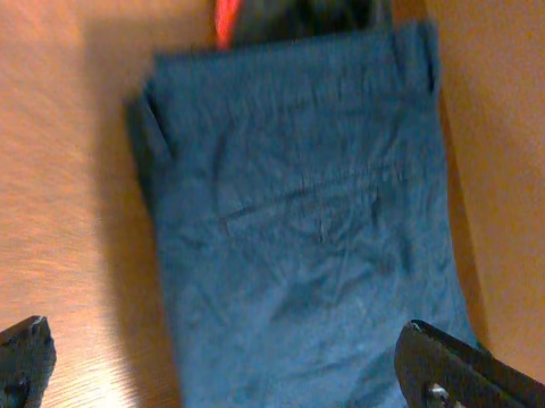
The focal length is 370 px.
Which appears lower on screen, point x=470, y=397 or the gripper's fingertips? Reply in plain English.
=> Point x=470, y=397 is lower in the image.
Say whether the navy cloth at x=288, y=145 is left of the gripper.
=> no
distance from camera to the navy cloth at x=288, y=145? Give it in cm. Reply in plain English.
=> Judging by eye, the navy cloth at x=288, y=145 is 24.7 centimeters from the camera.
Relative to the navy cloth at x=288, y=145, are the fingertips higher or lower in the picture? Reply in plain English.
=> The fingertips are lower in the picture.
